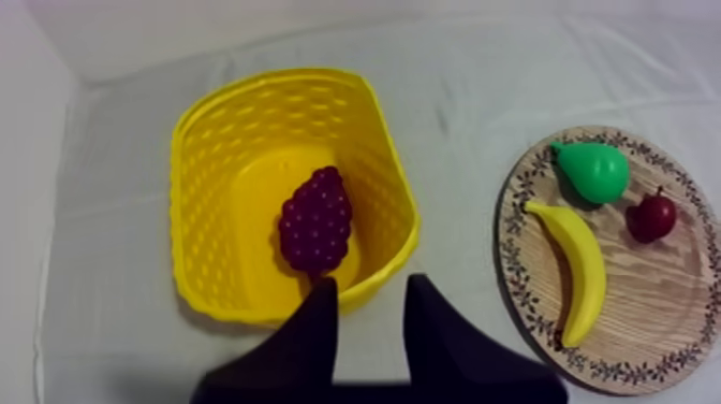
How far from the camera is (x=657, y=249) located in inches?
15.55

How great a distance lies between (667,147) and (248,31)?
625 millimetres

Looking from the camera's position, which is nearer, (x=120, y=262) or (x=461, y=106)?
(x=120, y=262)

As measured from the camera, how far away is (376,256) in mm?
397

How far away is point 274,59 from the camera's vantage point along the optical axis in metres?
0.55

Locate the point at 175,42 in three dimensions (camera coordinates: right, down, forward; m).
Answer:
(-0.272, -0.239, 0.533)

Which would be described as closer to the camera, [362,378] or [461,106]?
[362,378]

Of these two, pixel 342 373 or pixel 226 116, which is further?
pixel 226 116

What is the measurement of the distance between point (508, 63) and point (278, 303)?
0.43 meters

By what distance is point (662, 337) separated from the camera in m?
0.34

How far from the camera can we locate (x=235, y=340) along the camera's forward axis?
14.76 inches

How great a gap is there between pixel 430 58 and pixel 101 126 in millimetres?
480

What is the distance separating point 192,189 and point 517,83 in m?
0.42

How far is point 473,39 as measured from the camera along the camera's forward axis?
1.818 ft

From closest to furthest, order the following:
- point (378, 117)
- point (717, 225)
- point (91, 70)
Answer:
point (378, 117) < point (717, 225) < point (91, 70)

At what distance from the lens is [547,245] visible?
0.41 meters

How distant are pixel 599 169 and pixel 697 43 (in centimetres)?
53.4

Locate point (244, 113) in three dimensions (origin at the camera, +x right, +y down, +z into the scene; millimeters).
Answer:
(-119, -94, 407)

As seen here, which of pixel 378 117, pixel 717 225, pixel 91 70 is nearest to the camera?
pixel 378 117

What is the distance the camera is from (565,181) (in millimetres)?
436

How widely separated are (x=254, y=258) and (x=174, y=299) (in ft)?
0.32

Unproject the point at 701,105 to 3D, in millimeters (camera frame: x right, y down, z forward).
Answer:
(560, -163, 496)

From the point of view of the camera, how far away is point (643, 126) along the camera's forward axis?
0.48m
